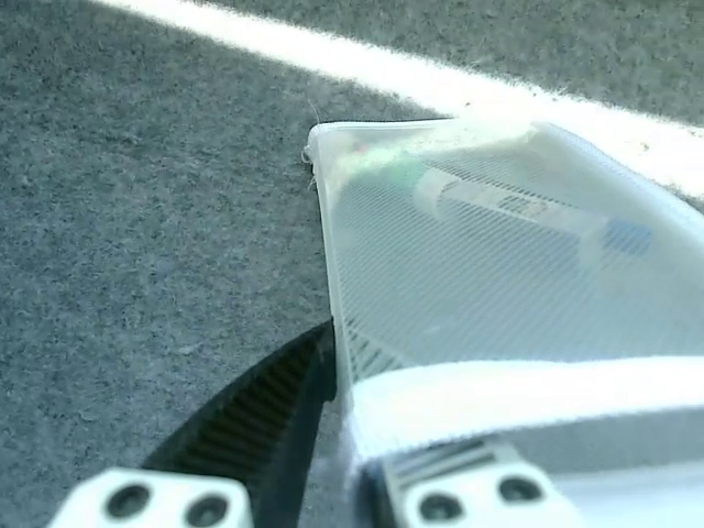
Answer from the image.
Question: Work out how far the point at (659, 78) is from the point at (87, 402). I need it in centimetres. Number only.
Answer: 42

Question: What is the distance between the point at (185, 39) and the point at (180, 278), measured point to point (centimetres)? Number only.
Answer: 15

Question: Can you estimate how far the point at (487, 509) is from the point at (342, 57) (centimetres)? Number only.
Answer: 30

Question: From the camera, how far is the point at (180, 278) (centimetres)? Number only.
Answer: 31

Question: Estimate depth: the point at (487, 509). I need it in centimetres. Number only.
Answer: 7

Question: How far does the point at (659, 78) lie from the point of view of this shot (centimetres)? Number only.
Answer: 33

Question: Find the distance between the point at (342, 57) and the camera. I need it in centimetres. Number only.
Answer: 32

